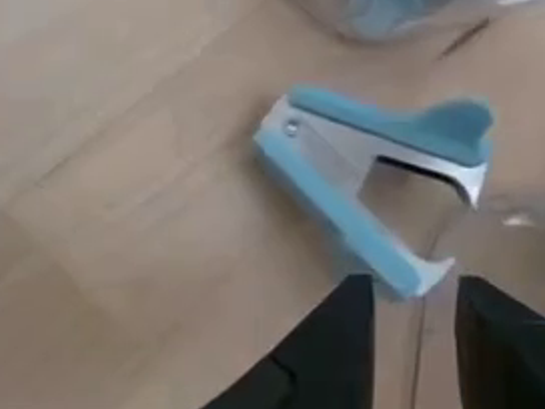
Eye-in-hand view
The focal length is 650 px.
what depth is point column 467, row 353 at
I need it in centimetres.
9.3
Estimate the true distance between point column 493, row 225 and point column 467, row 353. I need it in centimetres.
10.6
From the camera, how far is point column 493, row 225, in centimetres?
19.0
Work out how far point column 49, row 265 is from the camera's viewpoint. I need it in centimetres.
14.7
What is the distance between the camera and point column 377, row 159, in centimetres?
16.6
Checking: how far is point column 461, row 257 from my camera right now, in centimetres?
18.6
